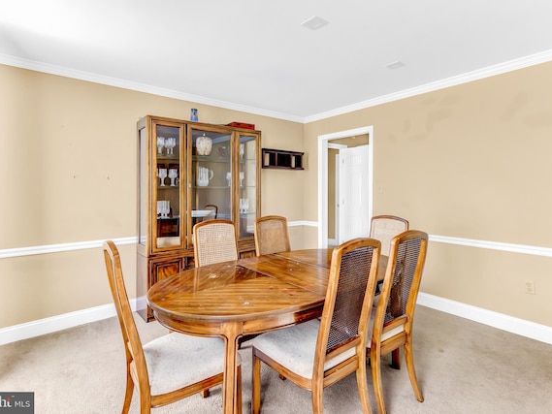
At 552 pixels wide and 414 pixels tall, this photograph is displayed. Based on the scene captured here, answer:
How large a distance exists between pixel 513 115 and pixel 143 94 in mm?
3739

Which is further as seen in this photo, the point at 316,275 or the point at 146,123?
the point at 146,123

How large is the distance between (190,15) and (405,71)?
6.83ft

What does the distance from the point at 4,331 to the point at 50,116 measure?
1937mm

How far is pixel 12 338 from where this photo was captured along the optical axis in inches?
106

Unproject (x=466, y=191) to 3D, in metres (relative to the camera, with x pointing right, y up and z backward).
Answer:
(1.96, 0.16, -3.17)

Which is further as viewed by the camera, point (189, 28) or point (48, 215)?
point (48, 215)

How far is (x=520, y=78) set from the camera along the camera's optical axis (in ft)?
9.18

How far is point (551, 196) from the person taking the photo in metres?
2.66

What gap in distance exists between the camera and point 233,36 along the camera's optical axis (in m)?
2.36

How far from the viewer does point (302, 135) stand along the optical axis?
497 cm

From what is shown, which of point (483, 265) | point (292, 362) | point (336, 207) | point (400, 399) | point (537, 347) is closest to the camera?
point (292, 362)

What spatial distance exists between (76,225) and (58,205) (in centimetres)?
24

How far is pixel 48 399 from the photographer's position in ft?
6.39

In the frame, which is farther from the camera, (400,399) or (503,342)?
(503,342)

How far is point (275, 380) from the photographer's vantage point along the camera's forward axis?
215cm

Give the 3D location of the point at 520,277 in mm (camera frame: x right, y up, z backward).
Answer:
(2262, -655, -2840)

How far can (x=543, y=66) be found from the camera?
2.67 meters

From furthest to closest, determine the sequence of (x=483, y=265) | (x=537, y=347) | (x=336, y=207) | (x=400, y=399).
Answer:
(x=336, y=207) → (x=483, y=265) → (x=537, y=347) → (x=400, y=399)

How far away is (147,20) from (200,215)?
6.31ft

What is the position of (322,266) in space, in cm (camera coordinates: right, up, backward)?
(35, -44, -228)

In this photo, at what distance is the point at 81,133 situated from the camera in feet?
9.98

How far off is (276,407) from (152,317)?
1.75m
